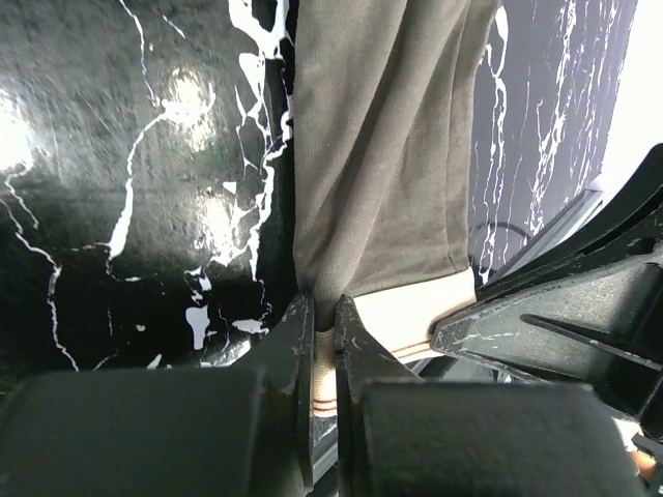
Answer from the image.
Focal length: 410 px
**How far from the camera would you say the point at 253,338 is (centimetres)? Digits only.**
13.9

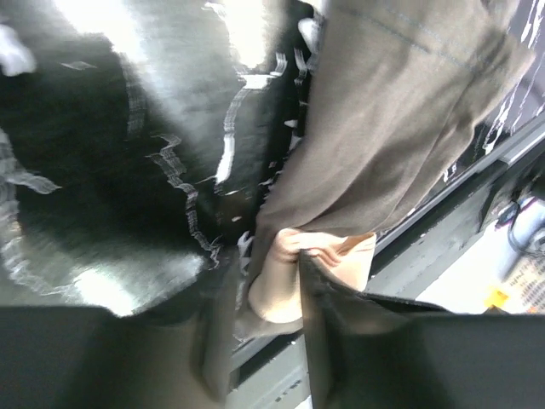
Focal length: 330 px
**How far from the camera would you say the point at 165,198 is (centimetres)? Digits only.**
11.8

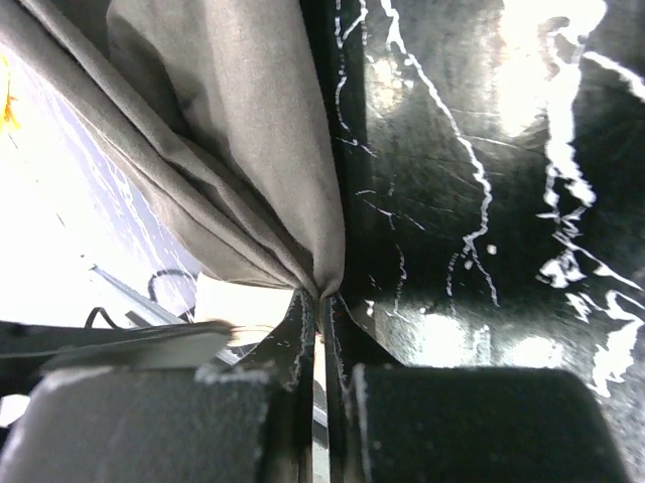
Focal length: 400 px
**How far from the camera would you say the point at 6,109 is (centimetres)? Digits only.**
45.8

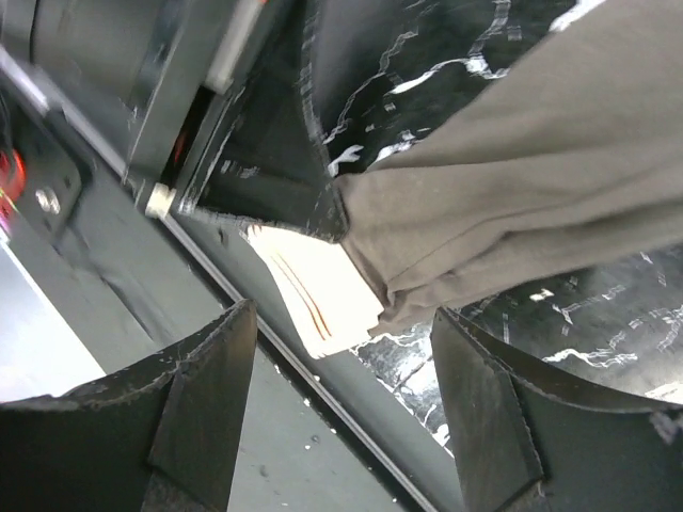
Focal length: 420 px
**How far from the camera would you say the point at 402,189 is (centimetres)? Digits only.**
19.5

